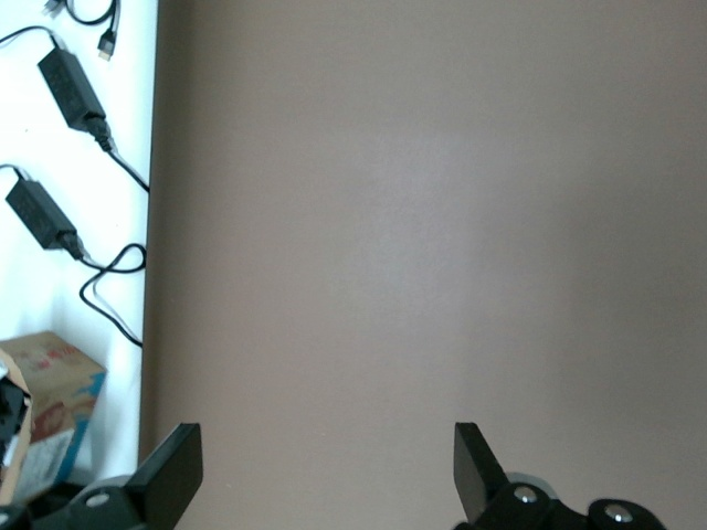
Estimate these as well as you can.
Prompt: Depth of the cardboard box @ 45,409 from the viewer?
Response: 20.3 in from the camera.

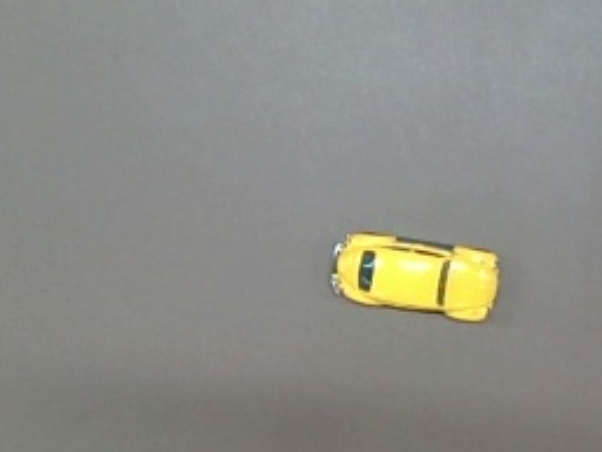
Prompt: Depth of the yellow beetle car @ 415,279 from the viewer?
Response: 22.7 in from the camera.

